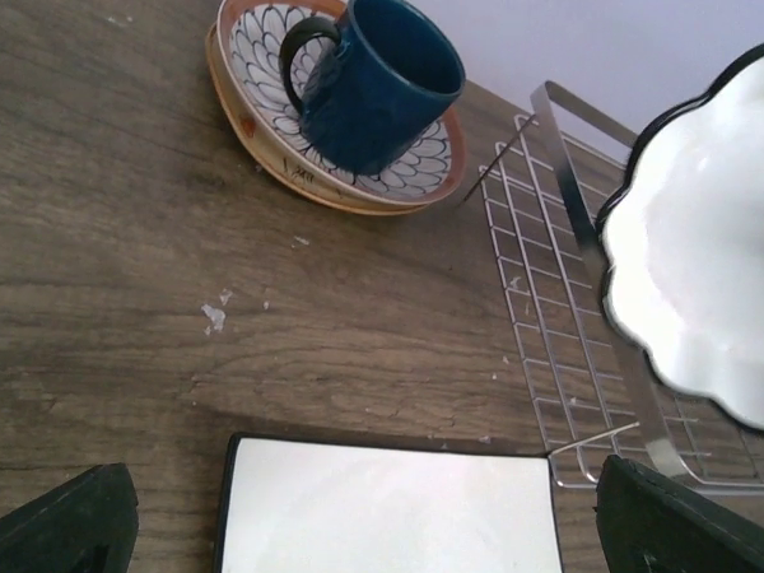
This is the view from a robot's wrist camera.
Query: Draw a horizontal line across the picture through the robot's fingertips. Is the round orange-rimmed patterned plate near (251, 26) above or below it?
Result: above
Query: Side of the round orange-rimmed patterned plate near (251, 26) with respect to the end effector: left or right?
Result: left
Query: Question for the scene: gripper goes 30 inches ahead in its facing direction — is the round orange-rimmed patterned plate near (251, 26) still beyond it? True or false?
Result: false
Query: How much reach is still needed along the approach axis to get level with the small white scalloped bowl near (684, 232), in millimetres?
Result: about 126 millimetres
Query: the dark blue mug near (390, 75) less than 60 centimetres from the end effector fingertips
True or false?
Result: true
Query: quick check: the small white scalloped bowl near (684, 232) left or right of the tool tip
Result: right
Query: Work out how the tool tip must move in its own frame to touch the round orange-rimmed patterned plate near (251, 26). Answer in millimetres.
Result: 81 millimetres to the left, 107 millimetres up and 336 millimetres forward
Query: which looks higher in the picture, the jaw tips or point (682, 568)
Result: the jaw tips
